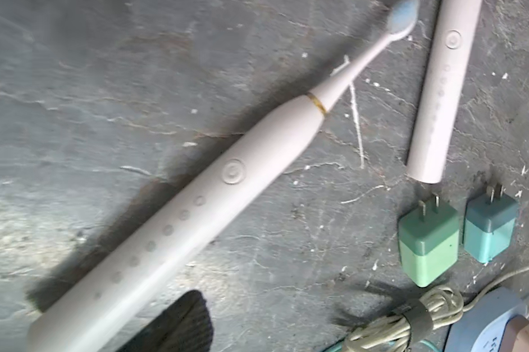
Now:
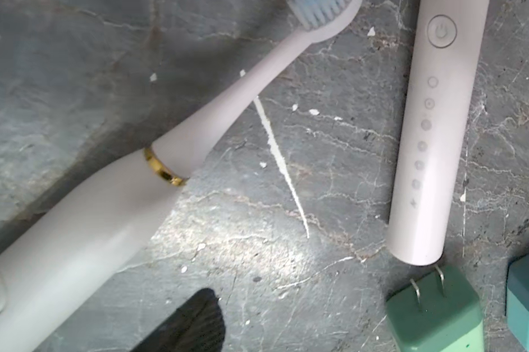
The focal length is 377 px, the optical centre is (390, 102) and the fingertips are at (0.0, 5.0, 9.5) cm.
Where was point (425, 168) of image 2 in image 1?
[438, 120]
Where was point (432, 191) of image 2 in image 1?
[440, 136]
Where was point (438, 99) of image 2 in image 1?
[449, 78]
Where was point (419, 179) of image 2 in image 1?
[434, 126]
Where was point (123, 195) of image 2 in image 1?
[302, 118]
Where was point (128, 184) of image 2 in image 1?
[303, 112]
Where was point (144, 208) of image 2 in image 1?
[312, 127]
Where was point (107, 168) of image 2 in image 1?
[286, 103]
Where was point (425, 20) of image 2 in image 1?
[443, 33]
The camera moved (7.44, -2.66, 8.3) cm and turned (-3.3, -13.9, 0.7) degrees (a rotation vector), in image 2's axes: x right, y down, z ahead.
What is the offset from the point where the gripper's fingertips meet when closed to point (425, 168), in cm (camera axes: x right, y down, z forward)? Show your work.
Match in image 1: (438, 120)
Lens distortion: small
With the camera's turn undone = (438, 120) rotated by (3.3, 13.9, -0.7) degrees = (536, 97)
Disparity in x = 536 − 425 = 111 px
Pixels from centre = 536 − 390 = 146 px
Depth = (focal length × move right − pixels from centre × move ahead) / disparity = (377 × 7.44 − 146 × 8.3) / 111 = (2804.88 − 1211.8) / 111 = 1593.08 / 111 = 14.4 cm
Right of the camera = (x − centre x) × depth / focal length = (425 − 390) × 14.4 / 377 = 1.3 cm
Down from the camera = (y − centre y) × depth / focal length = (168 − 102) × 14.4 / 377 = 2.5 cm
From the fingertips = (right, down, depth) − fingertips = (1.3, 2.5, 14.4) − (0.0, 5.0, 9.5) = (1.3, -2.5, 4.9) cm
If I closed now, would that point be between the fingertips? no
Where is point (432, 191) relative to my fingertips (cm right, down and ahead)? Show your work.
Match in image 1: (440, 136)
Lens distortion: small
With the camera's turn undone = (440, 136) rotated by (3.3, 13.9, -0.7) degrees = (538, 114)
Disparity in x = 538 − 432 = 106 px
Pixels from centre = 538 − 390 = 148 px
Depth = (focal length × move right − pixels from centre × move ahead) / disparity = (377 × 7.44 − 148 × 8.3) / 106 = (2804.88 − 1228.4) / 106 = 1576.48 / 106 = 14.9 cm
Right of the camera ≈ 1.7 cm
Down from the camera ≈ 3.3 cm
From the fingertips = (right, down, depth) − fingertips = (1.7, 3.3, 14.9) − (0.0, 5.0, 9.5) = (1.7, -1.7, 5.4) cm
If I closed now, would that point be between the fingertips? no
